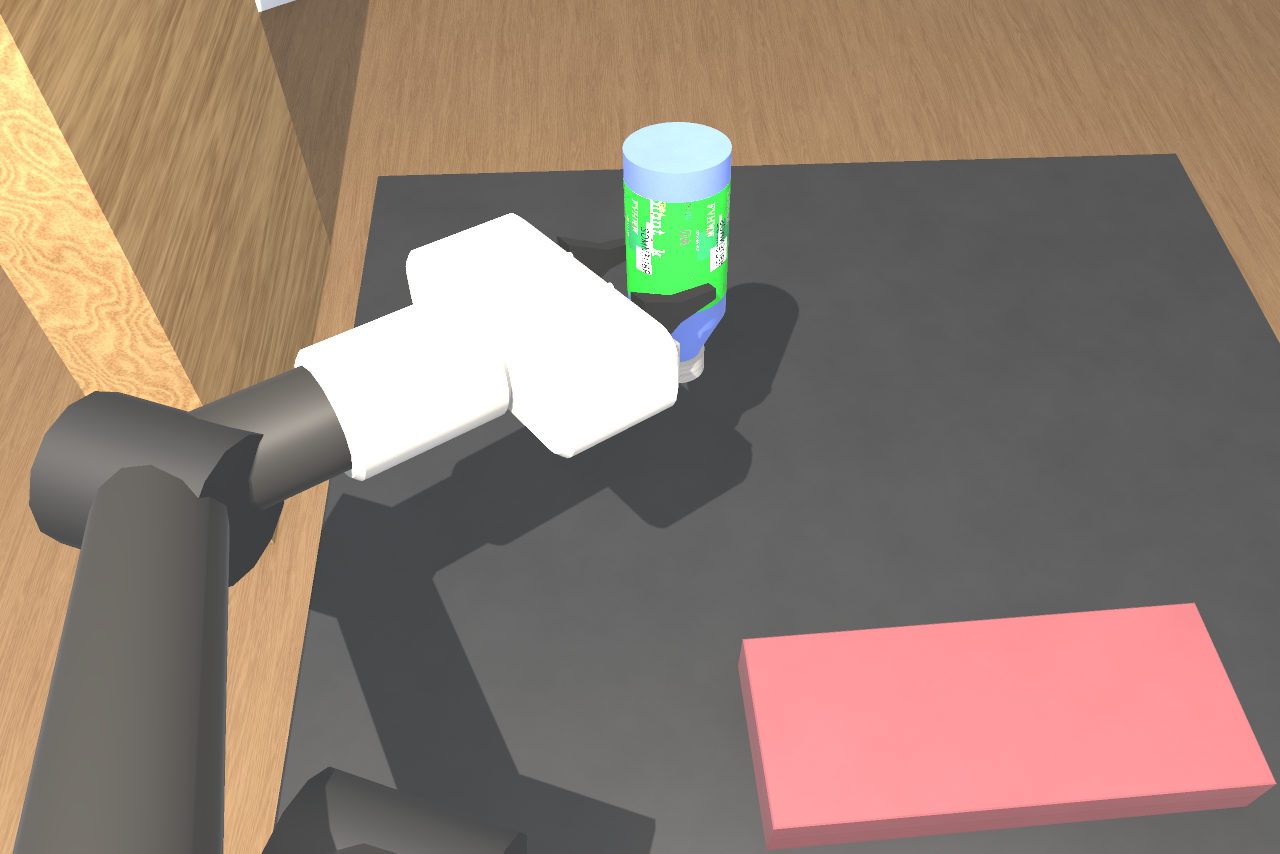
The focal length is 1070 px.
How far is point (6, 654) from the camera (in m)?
1.42
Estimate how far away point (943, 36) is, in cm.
228.6
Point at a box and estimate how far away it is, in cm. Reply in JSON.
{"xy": [993, 725], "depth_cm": 55.2}
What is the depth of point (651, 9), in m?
2.35
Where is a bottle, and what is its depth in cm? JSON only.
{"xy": [679, 223], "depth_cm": 50.4}
